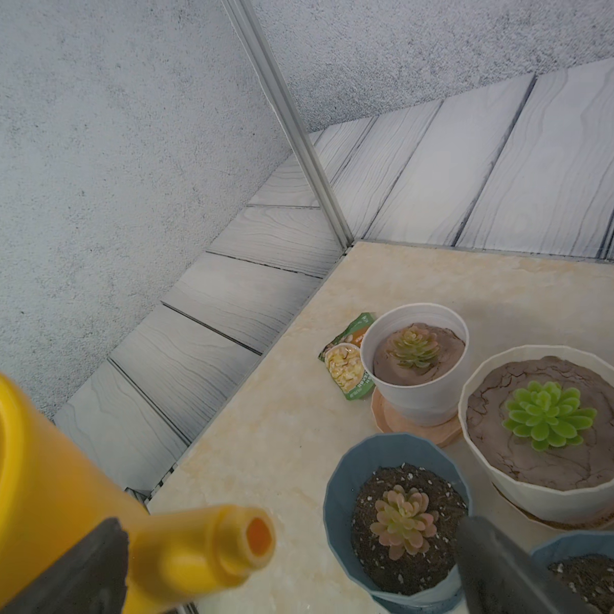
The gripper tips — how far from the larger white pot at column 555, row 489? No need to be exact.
I estimate 12 inches.
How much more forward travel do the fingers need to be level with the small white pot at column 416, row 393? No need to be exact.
10 inches or so.
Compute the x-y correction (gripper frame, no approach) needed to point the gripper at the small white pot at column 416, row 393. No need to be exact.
The alignment correction needed for the small white pot at column 416, row 393 in gripper coordinates is 5 inches to the right and 6 inches down.
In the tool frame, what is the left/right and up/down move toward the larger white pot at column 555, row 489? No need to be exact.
Move 8 inches to the right and 6 inches down.
